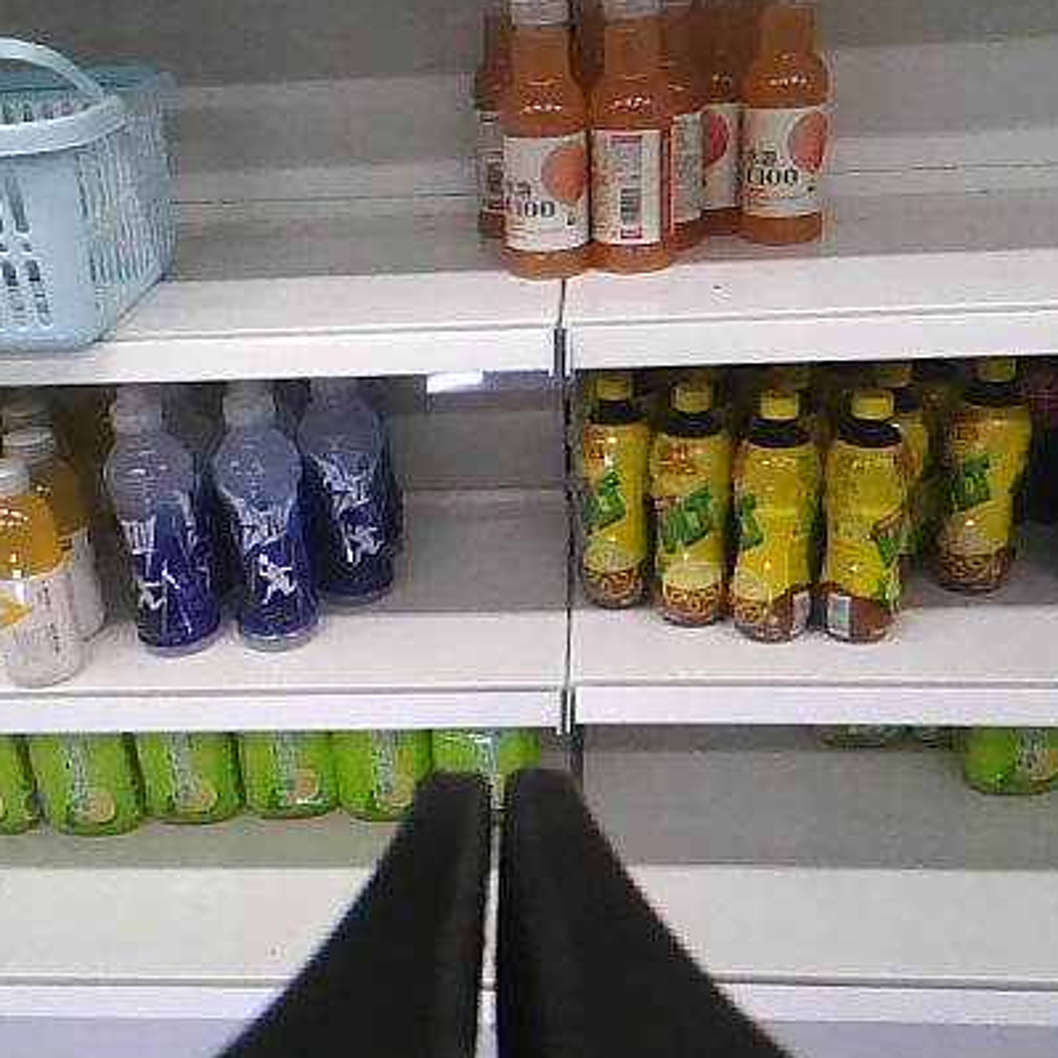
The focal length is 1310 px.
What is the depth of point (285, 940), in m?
1.158
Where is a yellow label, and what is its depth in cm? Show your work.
Position in the image: (865, 481)
Opposite edges: (863, 594), (867, 448)
Size in pixels = sqrt((867 - 863)**2 + (594 - 448)**2) = 146 px
Actual size ~ 11.8 cm
Depth = focal length * actual size / size in pixels = 1310 * 11.8 / 146 = 105.9 cm
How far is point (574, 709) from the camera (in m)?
1.032
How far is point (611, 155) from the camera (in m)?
0.954
